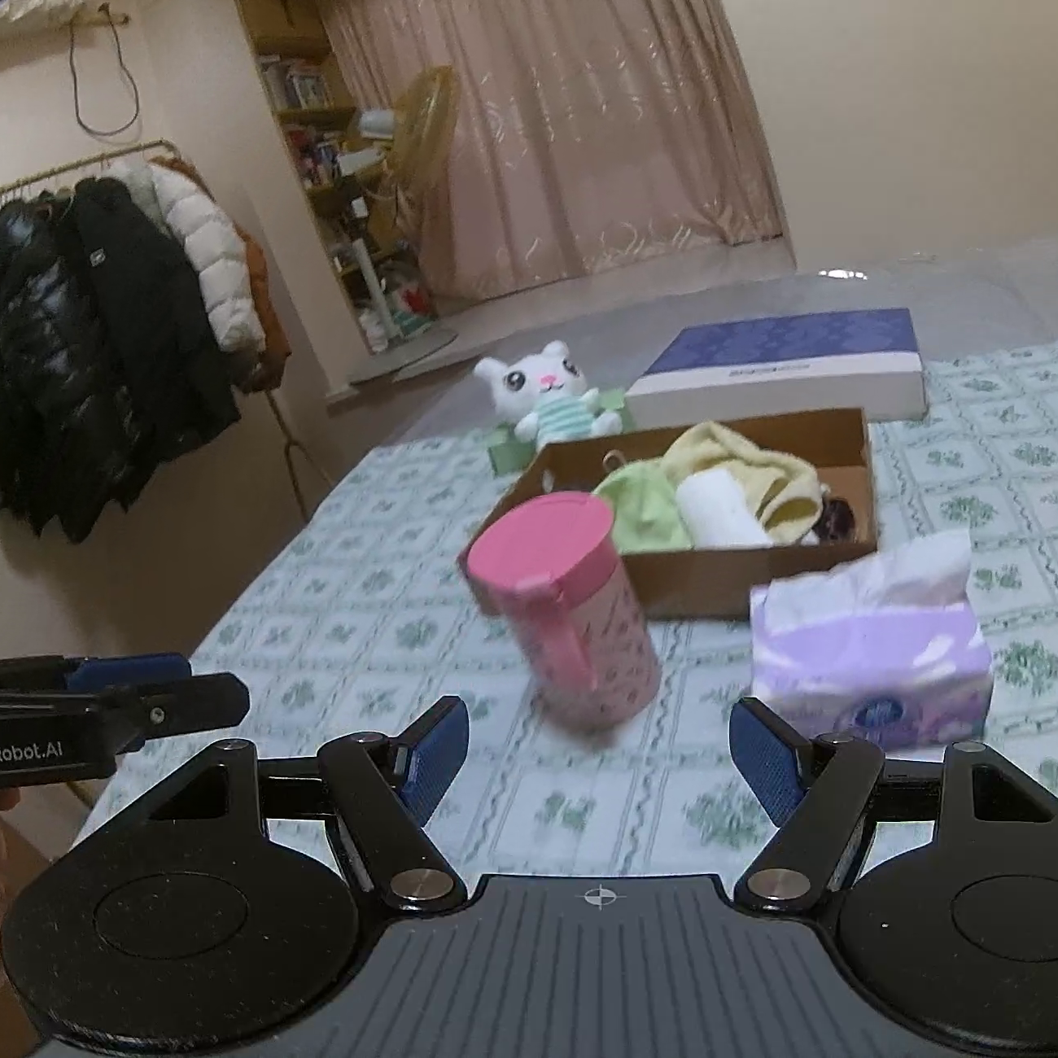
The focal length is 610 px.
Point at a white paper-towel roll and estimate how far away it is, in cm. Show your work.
Position in the image: (711, 497)
Endpoints: (690, 533), (745, 501)
Span in pixels = √((745 - 690)² + (533 - 501)²) = 64 px
True span ≈ 5.1 cm
Distance from the camera = focal length × true span / span in pixels = 610 × 5.1 / 64 = 48.6 cm
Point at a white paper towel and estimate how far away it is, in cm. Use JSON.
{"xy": [928, 570], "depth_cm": 30.1}
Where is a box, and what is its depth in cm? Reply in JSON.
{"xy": [860, 358], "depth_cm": 61.5}
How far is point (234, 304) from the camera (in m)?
1.01
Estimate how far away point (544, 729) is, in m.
0.42
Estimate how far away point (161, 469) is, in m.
1.23
